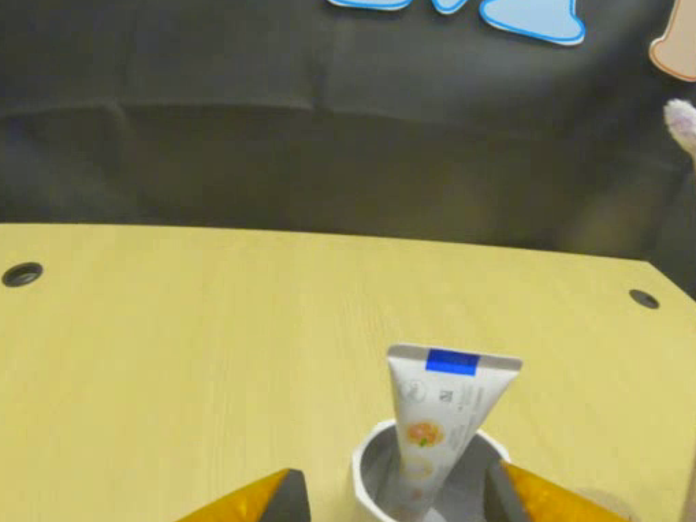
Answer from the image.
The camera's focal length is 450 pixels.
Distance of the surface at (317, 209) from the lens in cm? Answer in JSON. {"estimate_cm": 68.6}
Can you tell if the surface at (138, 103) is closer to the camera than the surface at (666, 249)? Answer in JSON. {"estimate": true}
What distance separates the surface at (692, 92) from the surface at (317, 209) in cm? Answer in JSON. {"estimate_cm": 67.6}
